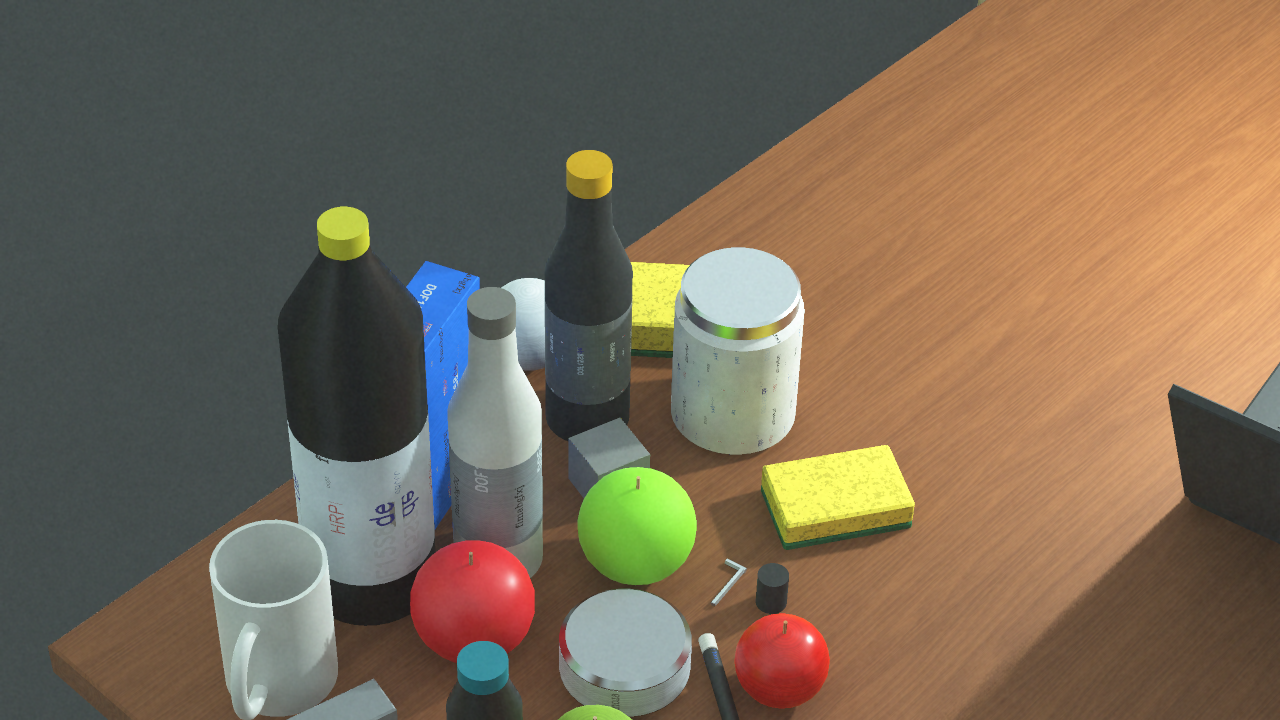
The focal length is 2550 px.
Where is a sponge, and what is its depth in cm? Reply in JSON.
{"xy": [837, 497], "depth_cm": 173.7}
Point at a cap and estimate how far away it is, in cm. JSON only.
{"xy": [772, 588], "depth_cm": 167.5}
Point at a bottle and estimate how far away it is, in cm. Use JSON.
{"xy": [496, 437], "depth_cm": 160.8}
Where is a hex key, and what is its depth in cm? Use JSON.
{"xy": [730, 582], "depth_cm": 170.8}
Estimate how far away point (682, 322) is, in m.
1.740
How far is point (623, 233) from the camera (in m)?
3.186
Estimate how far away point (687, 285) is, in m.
1.739
